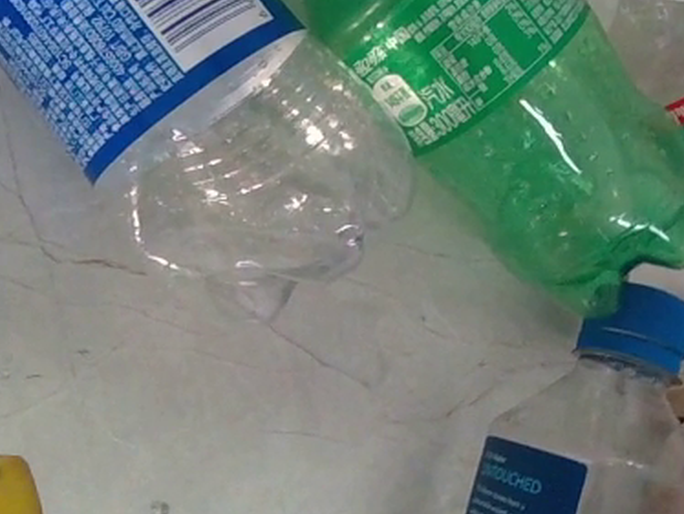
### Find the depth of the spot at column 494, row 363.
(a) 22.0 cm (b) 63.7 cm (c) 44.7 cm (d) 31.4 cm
a

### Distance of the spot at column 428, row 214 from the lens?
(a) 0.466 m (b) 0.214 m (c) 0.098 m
b

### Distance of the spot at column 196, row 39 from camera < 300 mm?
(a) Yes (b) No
a

